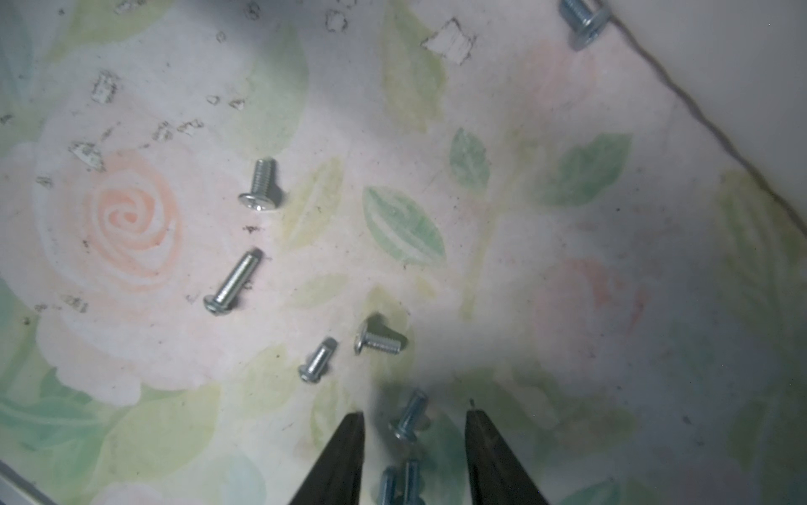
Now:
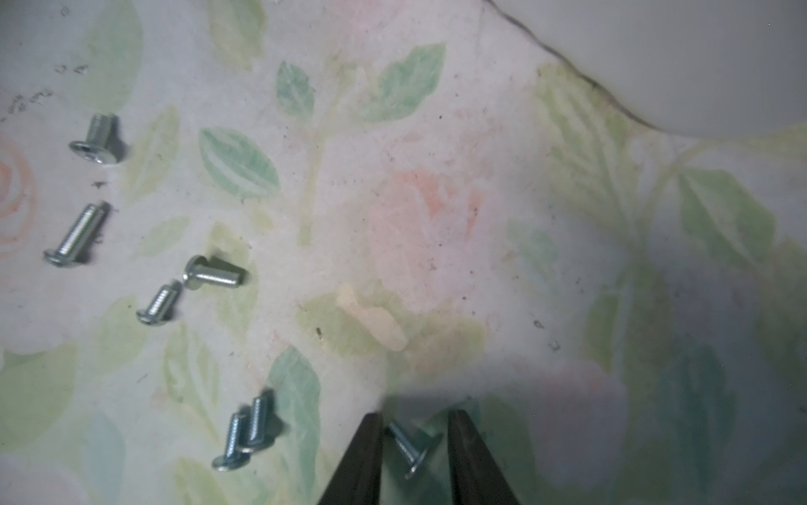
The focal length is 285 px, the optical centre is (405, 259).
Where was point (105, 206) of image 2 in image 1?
[257, 253]
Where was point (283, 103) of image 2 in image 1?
[456, 171]
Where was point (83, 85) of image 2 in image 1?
[239, 121]
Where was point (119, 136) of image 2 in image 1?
[277, 182]
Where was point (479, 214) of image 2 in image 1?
[644, 311]
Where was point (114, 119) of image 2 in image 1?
[272, 163]
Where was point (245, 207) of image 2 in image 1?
[406, 272]
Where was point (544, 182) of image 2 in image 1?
[712, 288]
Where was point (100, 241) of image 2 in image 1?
[249, 287]
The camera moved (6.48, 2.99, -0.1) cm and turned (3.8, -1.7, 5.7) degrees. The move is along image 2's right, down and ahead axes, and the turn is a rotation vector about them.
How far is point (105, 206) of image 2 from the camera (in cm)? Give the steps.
In image 1: (257, 253)
Lens distortion: small
Without the rotation = (257, 253) rotated by (-3.8, 1.7, -5.7) degrees = (268, 286)
Parallax in x = 268 - 105 = 163 px
Pixels from centre = 268 - 405 = -137 px
Depth = (focal length * move right - pixels from centre * move ahead) / parallax = (285 * 6.48 - (-137) * (-0.1)) / 163 = (1846.8 - 13.7) / 163 = 1833.1 / 163 = 11.2 cm
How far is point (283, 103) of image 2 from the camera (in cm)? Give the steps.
In image 1: (456, 171)
Lens distortion: small, but non-square pixels can throw off triangulation
Estimated depth: about 10.7 cm
